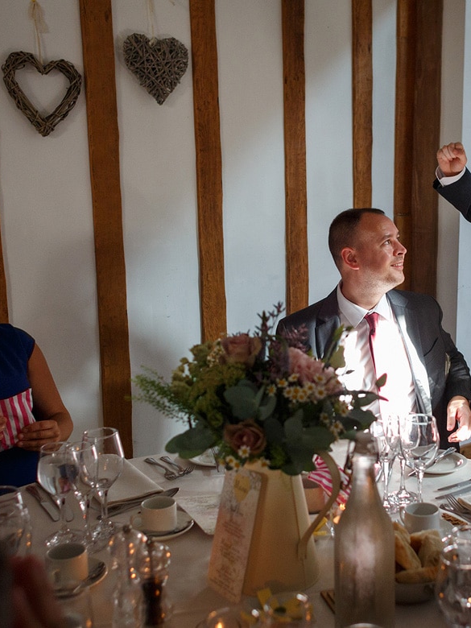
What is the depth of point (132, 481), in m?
1.79
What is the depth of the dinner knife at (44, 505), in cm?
172.4
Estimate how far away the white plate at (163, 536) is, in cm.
155.8
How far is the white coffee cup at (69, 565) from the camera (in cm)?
132.9
